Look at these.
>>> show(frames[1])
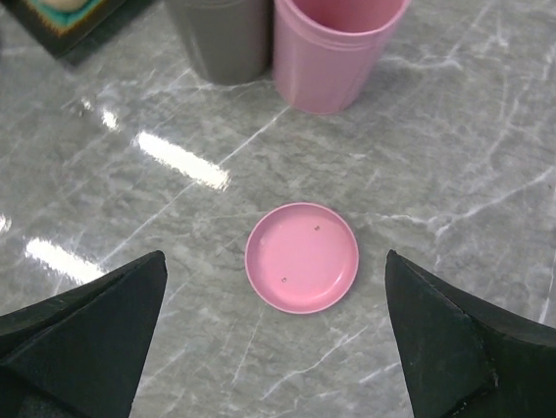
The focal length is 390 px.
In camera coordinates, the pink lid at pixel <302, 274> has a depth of 16 inches.
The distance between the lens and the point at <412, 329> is 4 inches.
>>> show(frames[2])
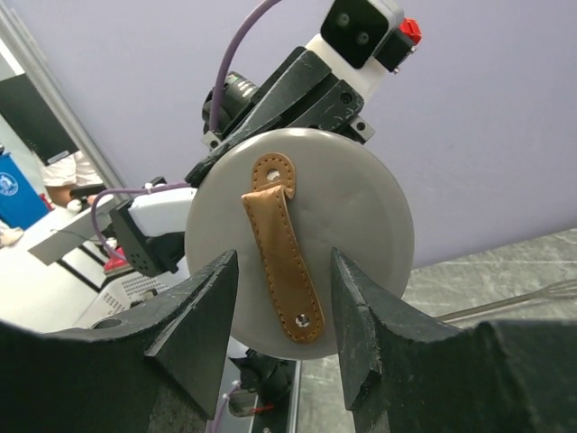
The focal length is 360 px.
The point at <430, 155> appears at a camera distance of 29 inches.
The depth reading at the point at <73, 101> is 29 inches.
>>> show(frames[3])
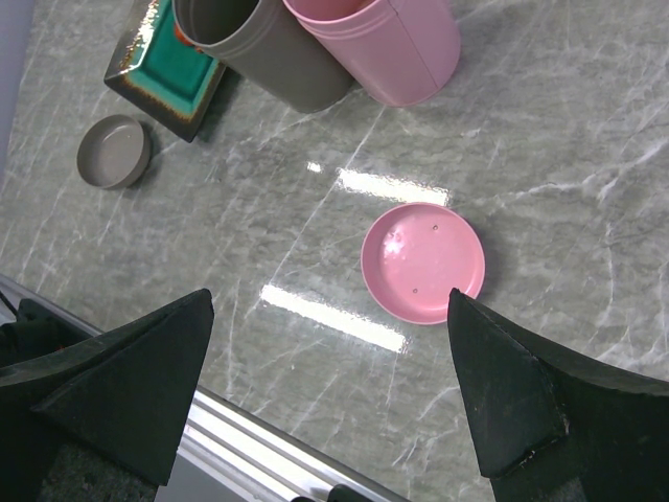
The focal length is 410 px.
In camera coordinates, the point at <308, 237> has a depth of 18 inches.
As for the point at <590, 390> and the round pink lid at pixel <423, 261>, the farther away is the round pink lid at pixel <423, 261>.
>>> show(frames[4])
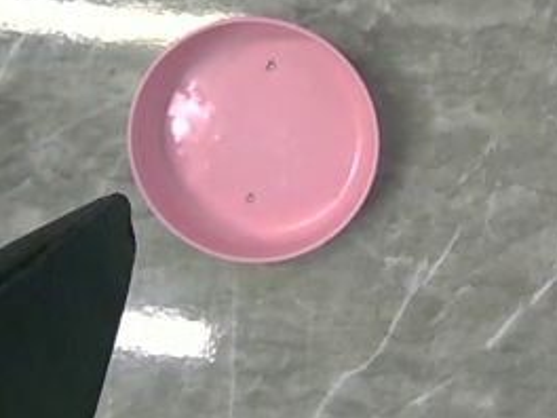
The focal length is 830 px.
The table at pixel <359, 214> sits 16 inches from the camera.
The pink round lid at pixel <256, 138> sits 16 inches from the camera.
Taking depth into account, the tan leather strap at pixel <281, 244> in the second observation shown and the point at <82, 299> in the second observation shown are 88 inches apart.
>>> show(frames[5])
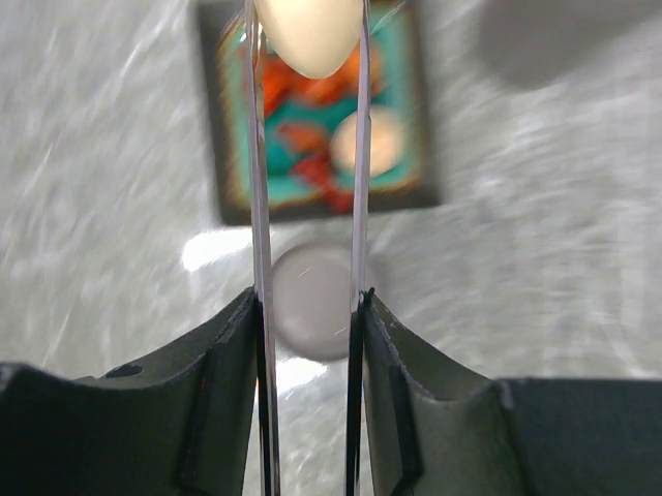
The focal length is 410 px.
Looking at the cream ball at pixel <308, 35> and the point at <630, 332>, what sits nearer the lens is the cream ball at pixel <308, 35>.
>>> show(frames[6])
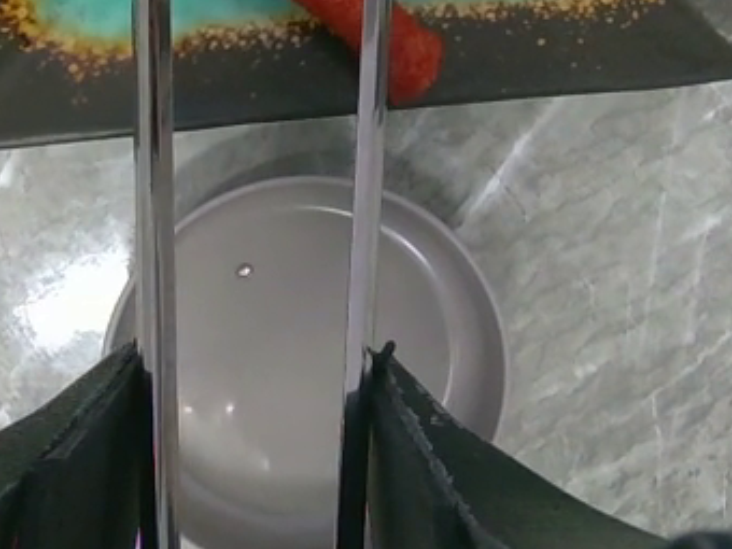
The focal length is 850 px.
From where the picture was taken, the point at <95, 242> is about 9 inches away.
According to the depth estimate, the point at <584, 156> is 10 inches from the camera.
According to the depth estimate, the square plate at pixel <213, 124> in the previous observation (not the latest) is 14 inches from the camera.
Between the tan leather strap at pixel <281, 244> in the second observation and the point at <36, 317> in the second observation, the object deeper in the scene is the point at <36, 317> in the second observation.
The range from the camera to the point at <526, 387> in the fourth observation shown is 15 inches.
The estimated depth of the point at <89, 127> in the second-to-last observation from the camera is 15 inches.
